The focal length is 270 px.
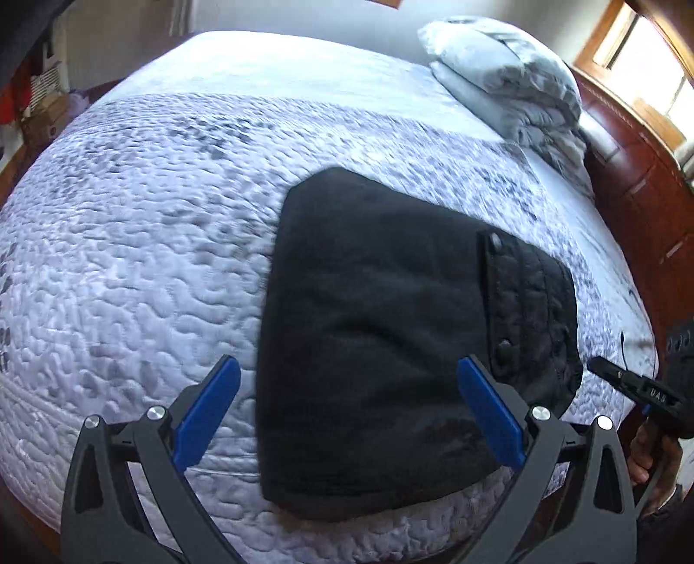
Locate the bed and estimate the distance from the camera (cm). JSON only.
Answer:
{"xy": [130, 260], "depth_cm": 19.2}

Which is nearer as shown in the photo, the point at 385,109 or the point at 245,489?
the point at 245,489

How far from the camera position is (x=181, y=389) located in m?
0.16

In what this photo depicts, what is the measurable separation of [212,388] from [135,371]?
5.36 inches

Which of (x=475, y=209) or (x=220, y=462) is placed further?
(x=475, y=209)

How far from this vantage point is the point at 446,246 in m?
0.19

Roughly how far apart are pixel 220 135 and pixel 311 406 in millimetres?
398

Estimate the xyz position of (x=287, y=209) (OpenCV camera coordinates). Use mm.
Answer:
(-45, -56, 187)

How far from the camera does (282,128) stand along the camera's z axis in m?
0.39

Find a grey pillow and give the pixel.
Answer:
(503, 73)

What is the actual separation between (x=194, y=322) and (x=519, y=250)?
28.7 cm

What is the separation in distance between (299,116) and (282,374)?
0.47 m

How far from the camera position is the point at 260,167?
31.3 centimetres

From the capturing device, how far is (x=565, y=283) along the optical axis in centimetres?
22.8

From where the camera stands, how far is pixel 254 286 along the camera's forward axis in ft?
0.72

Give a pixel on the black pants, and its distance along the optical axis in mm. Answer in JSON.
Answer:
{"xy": [391, 339], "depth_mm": 159}

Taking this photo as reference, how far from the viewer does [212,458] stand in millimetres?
145

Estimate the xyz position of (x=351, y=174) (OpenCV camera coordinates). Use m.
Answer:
(0.002, -0.098, 0.220)

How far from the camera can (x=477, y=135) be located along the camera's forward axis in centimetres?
64.4

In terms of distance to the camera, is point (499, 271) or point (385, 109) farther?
point (385, 109)
